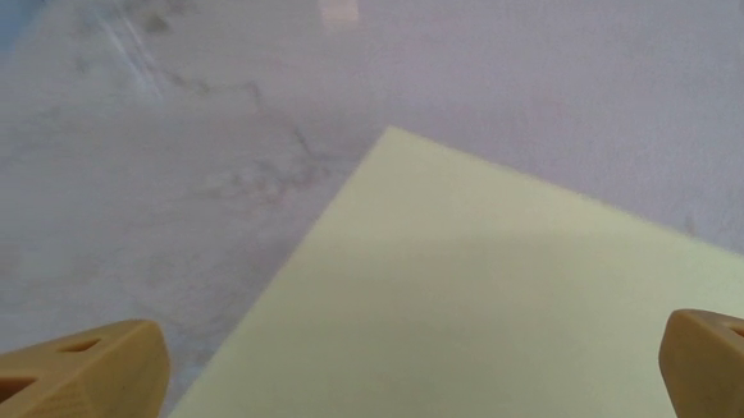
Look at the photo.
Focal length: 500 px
how far to the paper at 468,311 from the fingertips
[inches] Reply in plain English.
Measured at the fingertips, my distance to the paper at 468,311 is 3.8 inches.

